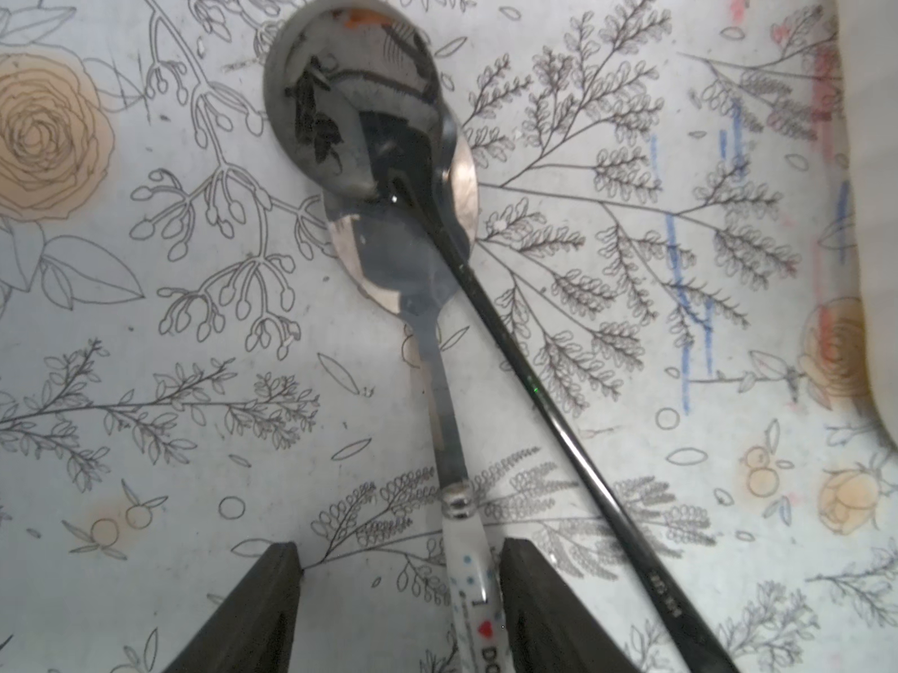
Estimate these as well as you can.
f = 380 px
How far must I push the gripper forward so the fingertips line up with the spoon seen at 322,86? Tell me briefly.
About 4.1 centimeters, forward only.
need to line the fingers up with the spoon seen at 322,86, which way, left or right? Answer in a sentence.
That's left.
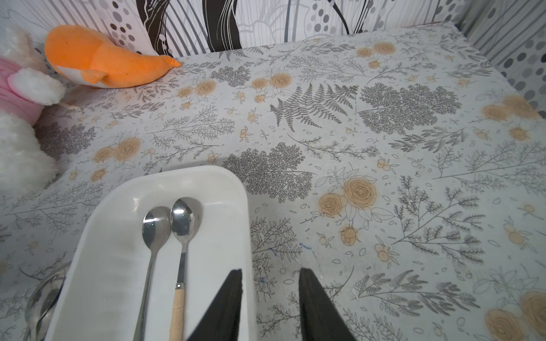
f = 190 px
How far must I push the gripper forward so the fingertips line up with the spoon seen at 156,226? Tell me briefly.
About 11.0 centimeters, forward only.
need to line the fingers up with the spoon seen at 156,226, which way, left or right? Answer in a sentence.
That's left.
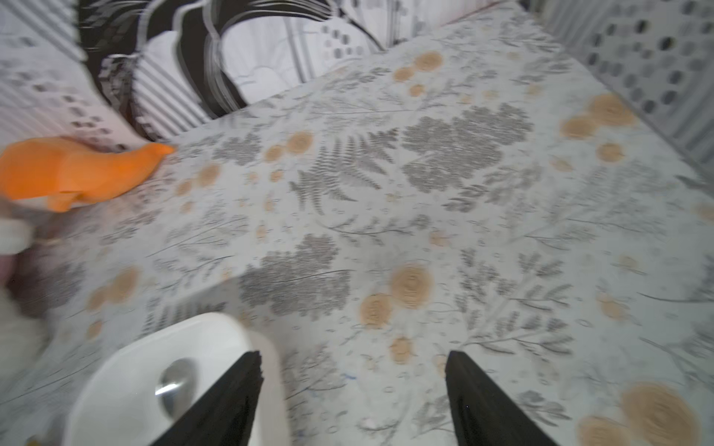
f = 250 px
How far must I push the gripper forward so the fingertips line up with the silver spoon? Tell me briefly.
About 8.0 centimeters, forward only.
need to line the fingers up with the silver spoon, which way, left or right? Answer in a sentence.
That's left.
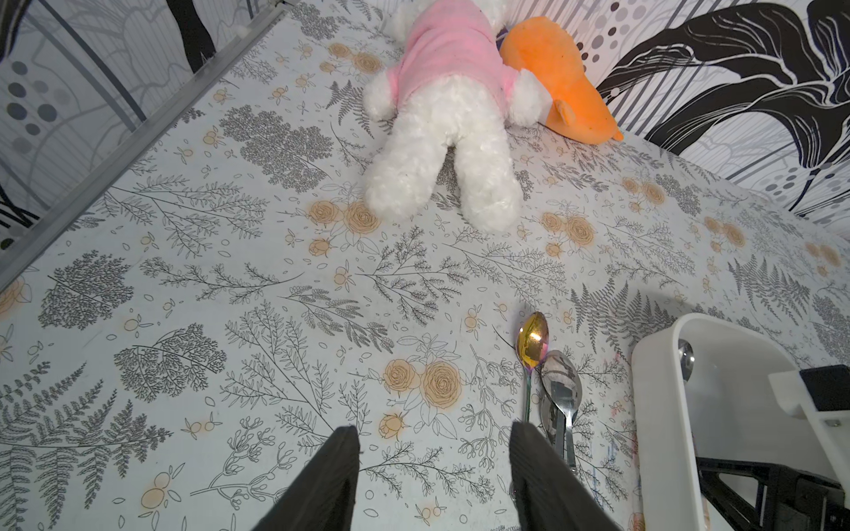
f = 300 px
How far must I push the gripper forward so the fingertips line up with the iridescent spoon? Tell me briefly.
About 17.1 centimeters, forward only.
need to line the fingers up with the iridescent spoon, which way, left or right? Answer in a sentence.
That's right.
